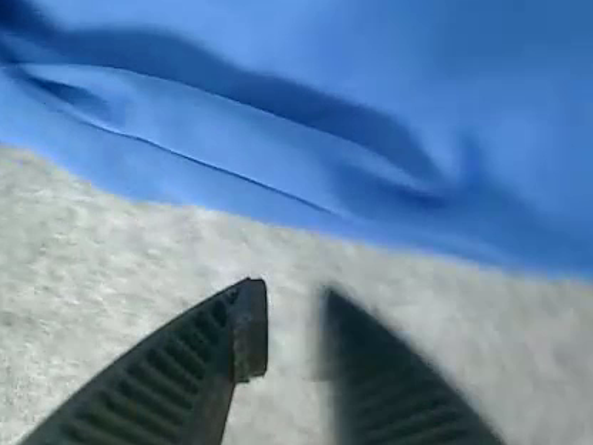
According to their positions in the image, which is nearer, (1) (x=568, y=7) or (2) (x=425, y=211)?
(1) (x=568, y=7)

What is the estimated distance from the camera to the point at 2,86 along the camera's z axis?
177mm

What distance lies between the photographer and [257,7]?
168 millimetres

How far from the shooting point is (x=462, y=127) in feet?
0.591

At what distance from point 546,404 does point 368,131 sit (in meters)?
0.127

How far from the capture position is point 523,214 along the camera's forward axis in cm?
18.9

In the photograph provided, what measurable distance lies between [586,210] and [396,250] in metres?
0.058

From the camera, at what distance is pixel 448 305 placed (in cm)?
21.6

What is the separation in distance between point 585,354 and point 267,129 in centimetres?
13.8

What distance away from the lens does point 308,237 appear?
0.674 ft

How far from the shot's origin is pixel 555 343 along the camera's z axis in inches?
8.74

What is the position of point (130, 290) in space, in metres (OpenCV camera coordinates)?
(-0.055, 0.023, 0.217)

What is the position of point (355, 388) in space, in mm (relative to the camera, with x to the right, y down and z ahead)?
(9, 26, 100)

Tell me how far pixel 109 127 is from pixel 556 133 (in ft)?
0.414

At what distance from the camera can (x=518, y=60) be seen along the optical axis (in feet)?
0.560

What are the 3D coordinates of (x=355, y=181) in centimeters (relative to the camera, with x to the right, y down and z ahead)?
(1.7, -1.2, 18.6)

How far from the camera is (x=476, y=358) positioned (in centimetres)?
22.6

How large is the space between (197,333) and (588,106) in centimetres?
12.5

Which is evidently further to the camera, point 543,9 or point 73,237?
point 73,237

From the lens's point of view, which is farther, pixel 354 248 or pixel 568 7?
pixel 354 248

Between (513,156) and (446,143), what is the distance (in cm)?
1.9
